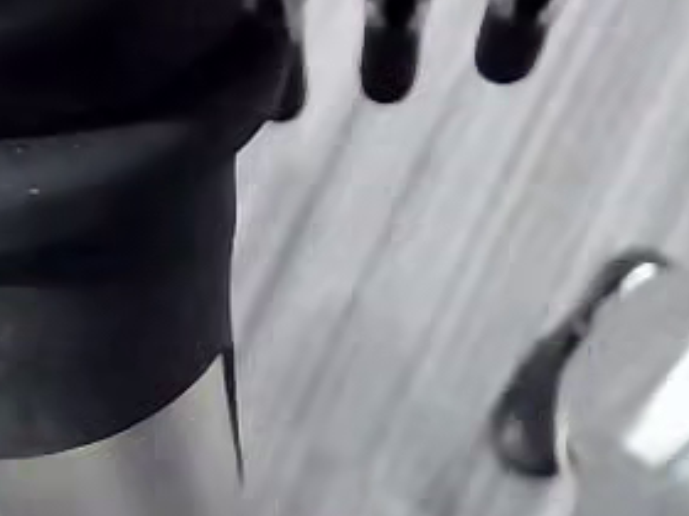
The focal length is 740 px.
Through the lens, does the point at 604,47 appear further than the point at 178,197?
Yes

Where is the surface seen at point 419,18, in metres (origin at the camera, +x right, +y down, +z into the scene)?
(0.015, -0.049, 0.148)

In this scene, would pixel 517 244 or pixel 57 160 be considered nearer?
pixel 57 160

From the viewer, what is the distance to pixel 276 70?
0.06 meters

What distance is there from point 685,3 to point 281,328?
16.28 inches

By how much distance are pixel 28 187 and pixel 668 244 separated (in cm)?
58.1

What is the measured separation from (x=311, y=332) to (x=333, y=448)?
3.58 inches

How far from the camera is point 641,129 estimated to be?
0.58 meters

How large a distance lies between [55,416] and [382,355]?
53.4cm

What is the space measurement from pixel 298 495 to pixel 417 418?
112mm

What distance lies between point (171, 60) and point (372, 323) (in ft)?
1.83

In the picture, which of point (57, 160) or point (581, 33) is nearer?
point (57, 160)

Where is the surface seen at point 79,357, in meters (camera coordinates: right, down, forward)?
(-0.025, 0.009, 0.072)

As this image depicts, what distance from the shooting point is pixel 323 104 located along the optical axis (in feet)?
2.04

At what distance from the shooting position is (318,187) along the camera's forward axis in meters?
0.62

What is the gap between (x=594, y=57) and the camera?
23.04 inches

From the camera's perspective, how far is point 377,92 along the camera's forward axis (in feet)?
0.61

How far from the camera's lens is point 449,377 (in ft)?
1.95

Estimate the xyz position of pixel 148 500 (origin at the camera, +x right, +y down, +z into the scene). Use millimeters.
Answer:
(-32, 39, 125)

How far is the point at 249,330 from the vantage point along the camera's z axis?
625mm

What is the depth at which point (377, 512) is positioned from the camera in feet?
1.97
